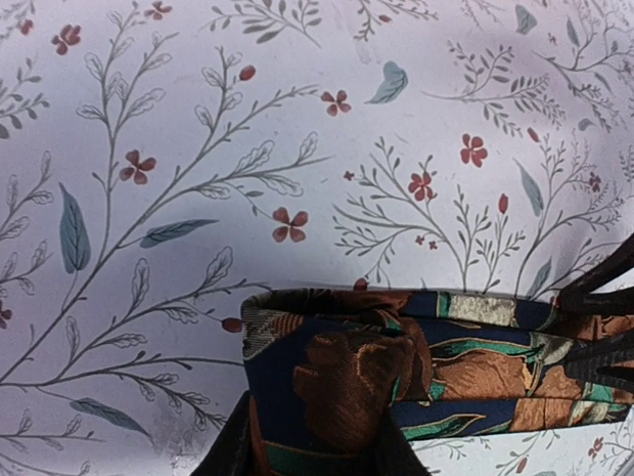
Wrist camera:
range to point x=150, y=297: 12cm
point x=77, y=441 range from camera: 10cm
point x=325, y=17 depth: 14cm
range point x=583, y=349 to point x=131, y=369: 19cm
